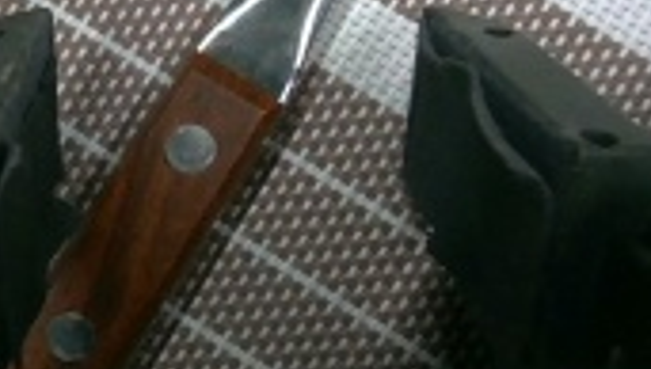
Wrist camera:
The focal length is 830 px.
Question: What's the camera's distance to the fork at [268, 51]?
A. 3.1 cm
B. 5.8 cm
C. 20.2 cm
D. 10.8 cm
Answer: D

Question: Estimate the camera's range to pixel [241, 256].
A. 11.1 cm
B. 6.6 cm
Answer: A

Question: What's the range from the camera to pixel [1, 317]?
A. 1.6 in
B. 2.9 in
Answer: B

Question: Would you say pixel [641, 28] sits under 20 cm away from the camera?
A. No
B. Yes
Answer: B

